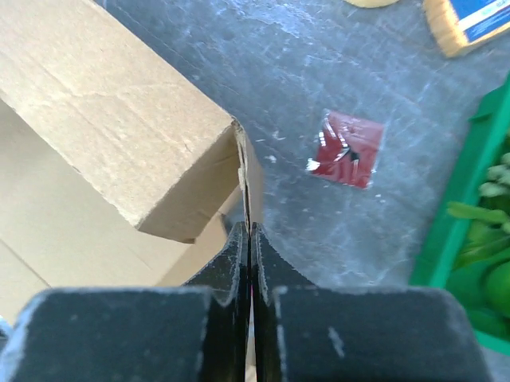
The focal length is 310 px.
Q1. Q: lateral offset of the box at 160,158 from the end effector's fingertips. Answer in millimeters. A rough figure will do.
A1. 38 millimeters left

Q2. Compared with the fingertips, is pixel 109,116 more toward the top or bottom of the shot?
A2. Top

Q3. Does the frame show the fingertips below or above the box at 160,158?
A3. Below

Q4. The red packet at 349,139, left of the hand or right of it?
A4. Right

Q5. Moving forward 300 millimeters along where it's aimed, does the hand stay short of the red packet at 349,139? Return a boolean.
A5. False

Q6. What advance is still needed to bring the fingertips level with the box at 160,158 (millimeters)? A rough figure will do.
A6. Approx. 16 millimeters

